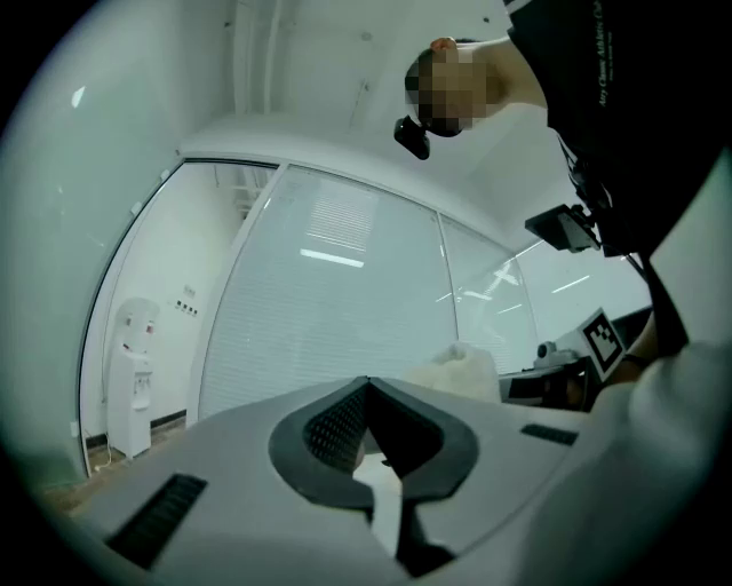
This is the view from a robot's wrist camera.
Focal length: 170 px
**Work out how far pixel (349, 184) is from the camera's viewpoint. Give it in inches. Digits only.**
44

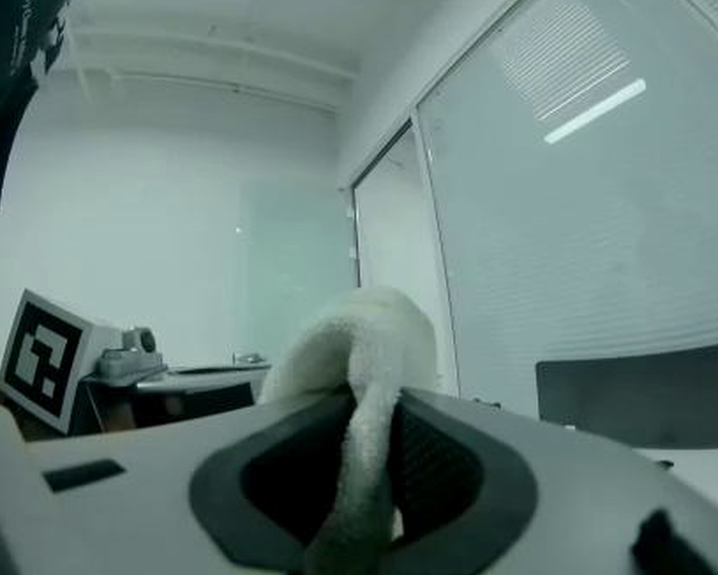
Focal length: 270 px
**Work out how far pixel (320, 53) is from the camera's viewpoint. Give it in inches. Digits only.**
73

